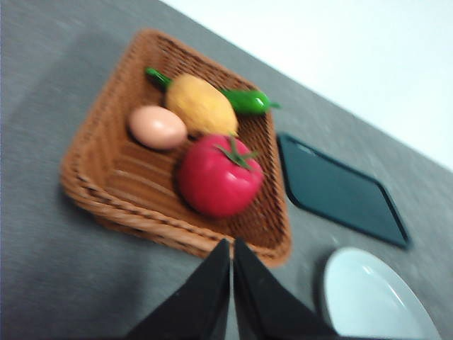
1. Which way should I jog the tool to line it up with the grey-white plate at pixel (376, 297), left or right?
Confirmed: right.
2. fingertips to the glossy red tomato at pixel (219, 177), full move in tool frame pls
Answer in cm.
Using the gripper's own axes, the move from the fingertips to the glossy red tomato at pixel (219, 177) is 1.2 cm left, 3.2 cm down and 15.2 cm forward.
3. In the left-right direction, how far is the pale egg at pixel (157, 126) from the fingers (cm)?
Should be 7.5 cm left.
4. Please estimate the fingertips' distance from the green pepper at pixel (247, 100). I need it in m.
The fingertips are 0.317 m from the green pepper at pixel (247, 100).
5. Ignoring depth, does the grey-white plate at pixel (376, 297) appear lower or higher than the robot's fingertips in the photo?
In the photo, the grey-white plate at pixel (376, 297) appears lower than the robot's fingertips.
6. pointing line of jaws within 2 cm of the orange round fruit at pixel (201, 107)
nope
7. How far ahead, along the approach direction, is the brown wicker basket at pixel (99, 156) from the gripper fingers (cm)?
Approximately 14.6 cm.
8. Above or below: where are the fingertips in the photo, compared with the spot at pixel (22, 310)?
The fingertips appear above the spot at pixel (22, 310) in the photo.
